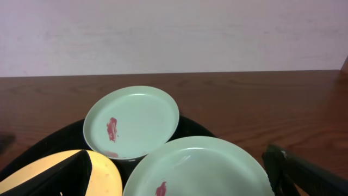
The approach depth from the fingertips to the round tray located at (x=33, y=150) is about 16.6cm.
The side-to-side move that centers the gripper on the round tray located at (x=33, y=150) is 24.6cm to the left.
